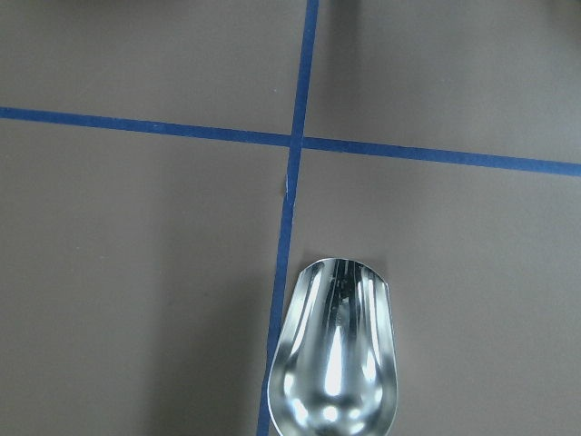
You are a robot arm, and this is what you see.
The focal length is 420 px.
Is a scoop visible? Return a boolean.
=> True
Please report the distance between the lens and the spot at pixel (315,338). (Unit: cm)
=> 33.3 centimetres
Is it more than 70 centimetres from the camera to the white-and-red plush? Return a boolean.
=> No white-and-red plush visible
From the viewpoint of this shot, is the spot at pixel (214,154) under 20 centimetres away? Return a boolean.
=> False
